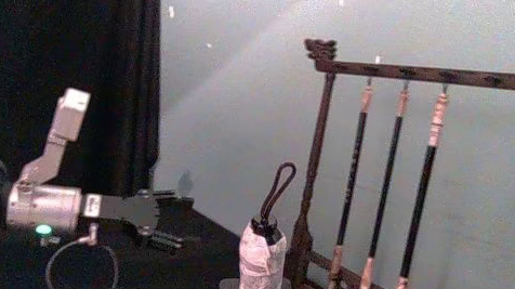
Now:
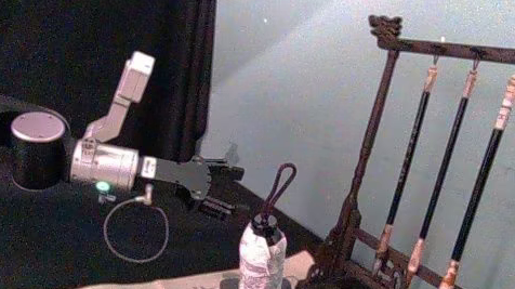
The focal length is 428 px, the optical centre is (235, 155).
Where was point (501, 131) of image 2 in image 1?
[435, 148]
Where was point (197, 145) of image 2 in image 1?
[150, 174]
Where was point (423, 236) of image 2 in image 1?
[372, 254]
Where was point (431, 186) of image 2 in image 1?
[378, 202]
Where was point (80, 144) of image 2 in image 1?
[16, 187]
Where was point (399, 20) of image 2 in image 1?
[333, 43]
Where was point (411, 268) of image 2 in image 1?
[364, 288]
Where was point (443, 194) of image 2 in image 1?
[390, 208]
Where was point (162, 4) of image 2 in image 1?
[105, 33]
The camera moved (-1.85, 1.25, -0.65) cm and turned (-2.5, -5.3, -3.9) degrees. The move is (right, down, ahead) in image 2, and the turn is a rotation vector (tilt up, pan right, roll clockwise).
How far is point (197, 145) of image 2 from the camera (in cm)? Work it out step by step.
In image 1: (150, 174)
Lens distortion: small
With the camera's turn undone = (150, 174) rotated by (2.5, 5.3, 3.9) degrees = (190, 151)
Disparity in x = 190 − 197 = -7 px, too small to triangulate
Depth by eye ≈ 118.8 cm
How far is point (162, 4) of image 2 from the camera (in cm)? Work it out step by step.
In image 1: (105, 33)
Lens distortion: small
With the camera's turn undone = (105, 33) rotated by (2.5, 5.3, 3.9) degrees = (155, 8)
Disparity in x = 155 − 162 = -7 px, too small to triangulate
Depth by eye ≈ 107.0 cm
